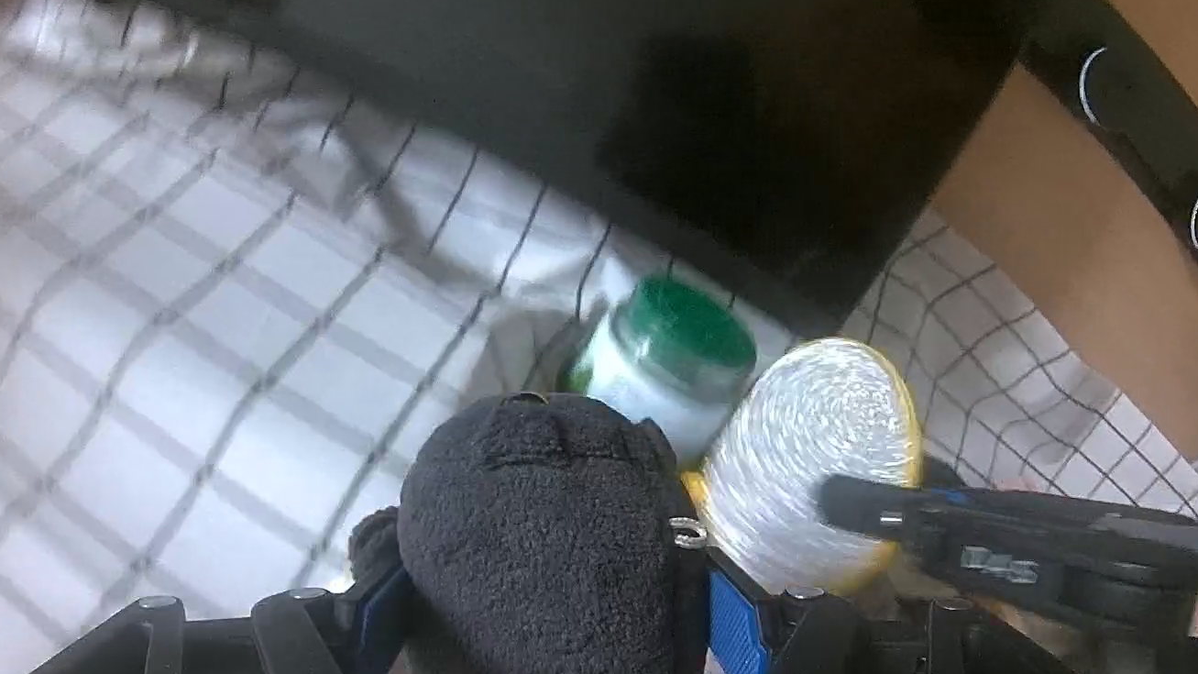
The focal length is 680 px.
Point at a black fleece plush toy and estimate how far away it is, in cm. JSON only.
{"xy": [551, 551], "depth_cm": 11.5}
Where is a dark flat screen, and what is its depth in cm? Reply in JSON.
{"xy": [642, 19], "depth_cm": 27.2}
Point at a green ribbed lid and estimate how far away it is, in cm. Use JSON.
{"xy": [665, 359], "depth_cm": 29.1}
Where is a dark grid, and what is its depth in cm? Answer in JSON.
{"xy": [128, 358], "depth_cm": 20.7}
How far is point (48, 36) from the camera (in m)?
0.33
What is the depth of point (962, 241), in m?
0.38
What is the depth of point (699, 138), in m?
0.29
